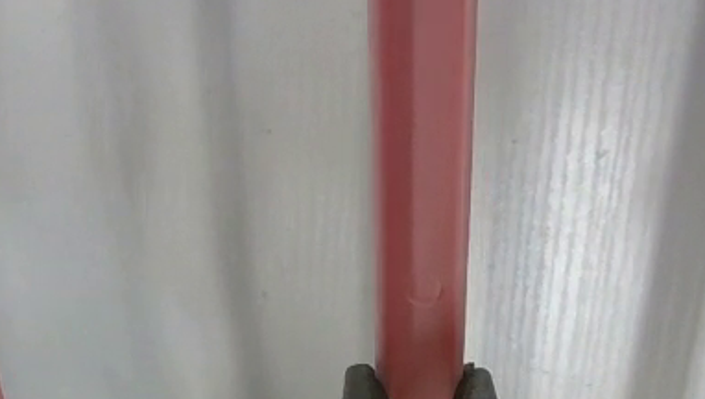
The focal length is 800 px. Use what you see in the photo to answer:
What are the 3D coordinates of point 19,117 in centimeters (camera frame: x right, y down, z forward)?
(-12.7, -3.0, 32.8)

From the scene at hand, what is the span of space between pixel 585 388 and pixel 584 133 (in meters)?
0.073

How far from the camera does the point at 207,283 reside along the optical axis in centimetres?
29.3

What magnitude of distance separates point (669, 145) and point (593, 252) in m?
0.035

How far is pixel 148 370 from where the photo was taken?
326 mm

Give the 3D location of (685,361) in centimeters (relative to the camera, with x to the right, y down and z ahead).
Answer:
(8.8, 4.2, 20.0)

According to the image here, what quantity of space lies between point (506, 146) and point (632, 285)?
0.050 m

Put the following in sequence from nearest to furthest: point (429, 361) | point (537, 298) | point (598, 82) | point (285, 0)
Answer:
point (429, 361) → point (598, 82) → point (537, 298) → point (285, 0)

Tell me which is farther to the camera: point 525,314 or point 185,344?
point 185,344

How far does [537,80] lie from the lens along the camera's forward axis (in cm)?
20.6

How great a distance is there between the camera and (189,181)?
0.285 meters

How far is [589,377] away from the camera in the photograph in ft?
0.711

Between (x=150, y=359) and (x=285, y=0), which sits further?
(x=150, y=359)

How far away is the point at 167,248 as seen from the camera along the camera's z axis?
30.0 centimetres

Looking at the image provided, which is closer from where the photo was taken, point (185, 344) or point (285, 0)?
point (285, 0)

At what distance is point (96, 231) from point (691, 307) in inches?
8.78

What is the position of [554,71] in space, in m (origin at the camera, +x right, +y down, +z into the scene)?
(0.052, -0.032, 0.203)

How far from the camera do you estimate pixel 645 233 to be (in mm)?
199

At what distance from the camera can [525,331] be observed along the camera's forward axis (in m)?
0.225

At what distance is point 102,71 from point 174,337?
100 millimetres

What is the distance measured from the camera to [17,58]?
0.319 metres

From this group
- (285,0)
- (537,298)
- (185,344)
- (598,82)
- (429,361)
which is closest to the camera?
(429,361)
